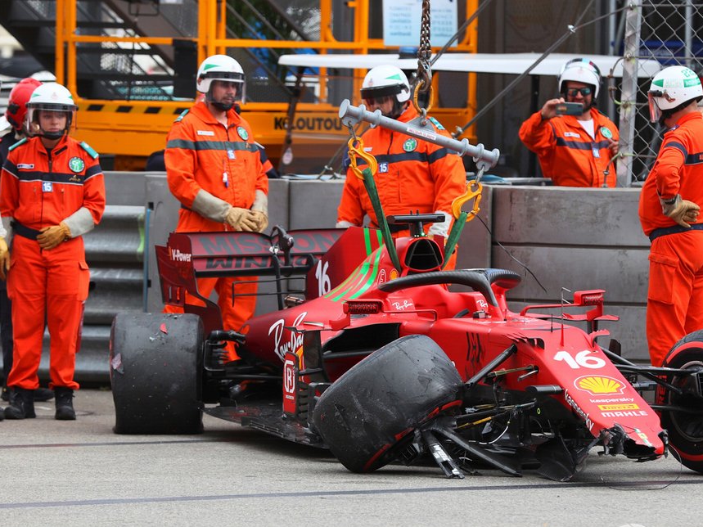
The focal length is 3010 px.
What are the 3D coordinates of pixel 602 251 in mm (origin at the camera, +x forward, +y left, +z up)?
(19236, -1609, 76)

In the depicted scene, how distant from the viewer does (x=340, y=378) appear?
13826 millimetres

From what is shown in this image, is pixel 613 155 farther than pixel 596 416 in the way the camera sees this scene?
Yes

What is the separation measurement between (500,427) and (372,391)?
95 centimetres

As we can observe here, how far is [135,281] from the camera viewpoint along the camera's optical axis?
21609 mm

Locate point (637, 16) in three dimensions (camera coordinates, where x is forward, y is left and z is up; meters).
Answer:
(19.45, -1.85, 1.60)

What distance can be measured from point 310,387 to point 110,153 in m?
16.1

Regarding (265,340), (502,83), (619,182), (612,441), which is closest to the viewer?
(612,441)

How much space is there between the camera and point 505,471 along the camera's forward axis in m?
13.4

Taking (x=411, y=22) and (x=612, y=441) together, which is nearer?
(x=612, y=441)

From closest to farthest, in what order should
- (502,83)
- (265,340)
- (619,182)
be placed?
(265,340) < (619,182) < (502,83)

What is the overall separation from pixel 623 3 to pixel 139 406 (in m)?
16.3

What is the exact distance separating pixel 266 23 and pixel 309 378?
16.5 m

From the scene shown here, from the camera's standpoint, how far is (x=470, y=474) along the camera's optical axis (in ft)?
44.9

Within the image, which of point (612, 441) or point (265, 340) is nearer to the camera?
point (612, 441)

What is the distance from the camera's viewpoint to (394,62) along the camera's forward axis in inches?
1117

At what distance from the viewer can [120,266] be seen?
21.9 metres

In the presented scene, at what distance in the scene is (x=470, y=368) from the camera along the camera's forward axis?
14.0 meters

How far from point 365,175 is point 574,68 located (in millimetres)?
6239

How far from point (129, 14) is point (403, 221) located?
663 inches

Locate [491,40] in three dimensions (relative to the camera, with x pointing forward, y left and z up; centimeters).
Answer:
(3566, -166, 265)

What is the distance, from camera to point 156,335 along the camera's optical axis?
54.5 ft

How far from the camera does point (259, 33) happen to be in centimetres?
3154
